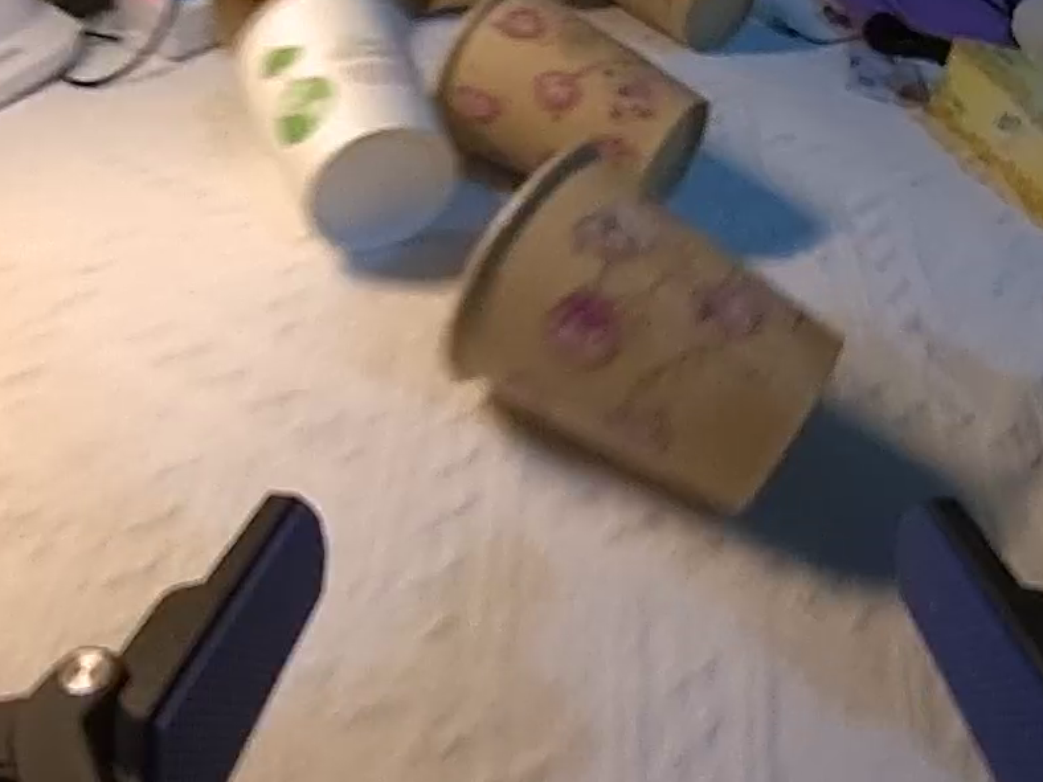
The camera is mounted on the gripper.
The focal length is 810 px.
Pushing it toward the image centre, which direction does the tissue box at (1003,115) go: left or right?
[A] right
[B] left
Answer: [B] left
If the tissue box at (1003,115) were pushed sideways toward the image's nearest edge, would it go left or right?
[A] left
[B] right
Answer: [B] right
